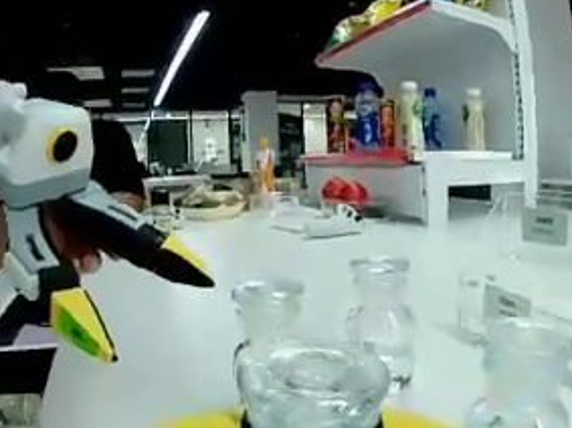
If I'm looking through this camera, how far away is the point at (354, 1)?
around 419 cm
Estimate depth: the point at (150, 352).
around 35 cm
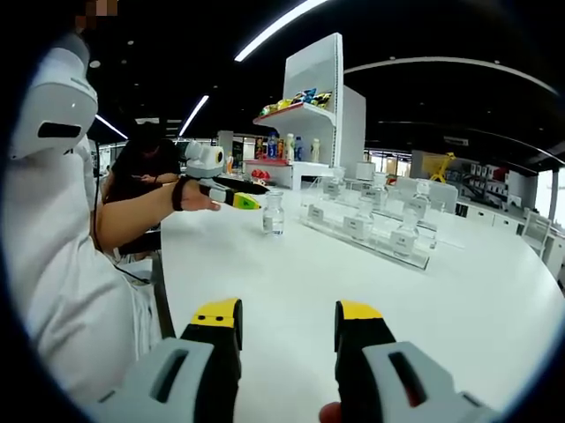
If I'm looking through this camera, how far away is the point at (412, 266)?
around 28 cm
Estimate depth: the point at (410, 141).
around 435 cm
